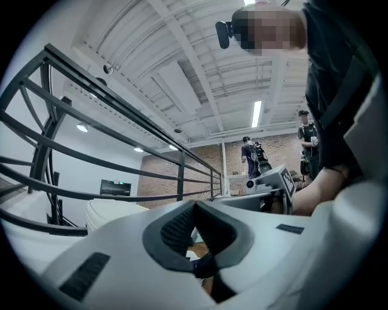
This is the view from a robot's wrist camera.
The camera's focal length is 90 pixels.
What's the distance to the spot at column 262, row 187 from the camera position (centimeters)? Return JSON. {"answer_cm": 15.7}
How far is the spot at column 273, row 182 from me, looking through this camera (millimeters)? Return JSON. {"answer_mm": 149}
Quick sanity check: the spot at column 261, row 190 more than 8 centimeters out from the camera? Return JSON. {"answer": true}
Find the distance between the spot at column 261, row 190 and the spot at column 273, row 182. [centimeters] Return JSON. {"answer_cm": 2.9}
